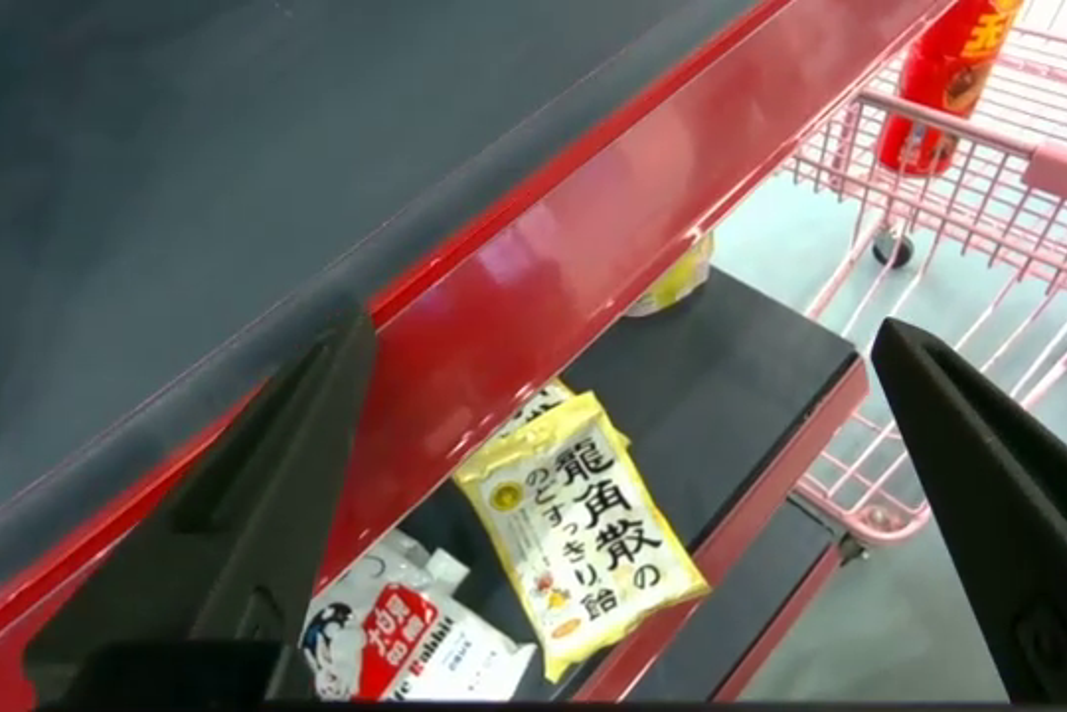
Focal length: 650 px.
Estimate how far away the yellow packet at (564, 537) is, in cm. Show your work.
Real size ≈ 12.5 cm
Edges: (506, 572), (646, 489)
Apparent size = √((646 - 506)² + (572 - 489)²) = 163 px
Depth = focal length × real size / apparent size = 650 × 12.5 / 163 = 49.8 cm
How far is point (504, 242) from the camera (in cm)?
13.2
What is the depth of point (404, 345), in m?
0.124
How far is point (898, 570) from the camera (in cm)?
96.9
